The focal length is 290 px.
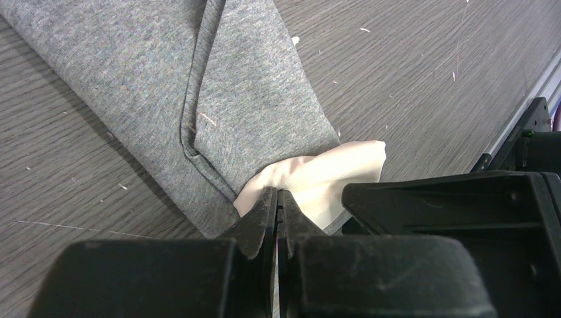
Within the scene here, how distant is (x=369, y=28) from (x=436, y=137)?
0.117 metres

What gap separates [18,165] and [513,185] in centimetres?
19.3

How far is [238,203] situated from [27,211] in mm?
80

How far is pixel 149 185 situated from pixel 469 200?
14.2 cm

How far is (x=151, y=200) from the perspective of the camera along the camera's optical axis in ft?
0.411

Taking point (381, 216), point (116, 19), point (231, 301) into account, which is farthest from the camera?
point (381, 216)

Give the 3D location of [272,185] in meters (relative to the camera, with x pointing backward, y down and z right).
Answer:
(-0.144, 0.013, -0.004)

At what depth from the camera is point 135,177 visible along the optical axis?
0.122 m

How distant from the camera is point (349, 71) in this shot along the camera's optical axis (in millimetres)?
190

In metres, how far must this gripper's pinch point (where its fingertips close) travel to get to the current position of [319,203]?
0.024

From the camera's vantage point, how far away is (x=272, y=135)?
0.481ft

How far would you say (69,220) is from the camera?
109 millimetres

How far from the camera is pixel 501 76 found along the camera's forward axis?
0.324 meters

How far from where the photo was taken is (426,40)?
0.239 metres

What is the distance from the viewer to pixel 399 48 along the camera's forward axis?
21.9cm

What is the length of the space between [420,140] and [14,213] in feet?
0.837

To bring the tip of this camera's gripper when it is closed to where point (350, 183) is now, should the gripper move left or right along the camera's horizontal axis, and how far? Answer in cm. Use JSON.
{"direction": "right", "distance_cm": 4.1}

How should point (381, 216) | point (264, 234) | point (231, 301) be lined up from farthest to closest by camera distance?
point (381, 216) > point (264, 234) > point (231, 301)

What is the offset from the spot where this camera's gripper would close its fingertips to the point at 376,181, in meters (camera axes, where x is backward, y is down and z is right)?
(-0.015, -0.006, 0.057)

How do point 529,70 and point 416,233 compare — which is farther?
point 529,70

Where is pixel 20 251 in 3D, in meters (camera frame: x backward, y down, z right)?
(-0.102, 0.032, -0.093)

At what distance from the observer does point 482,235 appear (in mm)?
117

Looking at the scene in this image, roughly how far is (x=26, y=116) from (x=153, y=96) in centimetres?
4.4

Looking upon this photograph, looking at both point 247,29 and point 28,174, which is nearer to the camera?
point 28,174

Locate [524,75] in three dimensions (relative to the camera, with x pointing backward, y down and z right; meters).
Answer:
(-0.362, -0.110, 0.314)

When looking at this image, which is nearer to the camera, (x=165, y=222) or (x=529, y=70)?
(x=165, y=222)

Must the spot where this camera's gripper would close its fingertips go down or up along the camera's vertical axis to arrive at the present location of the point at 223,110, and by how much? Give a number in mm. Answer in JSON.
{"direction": "up", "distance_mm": 41}
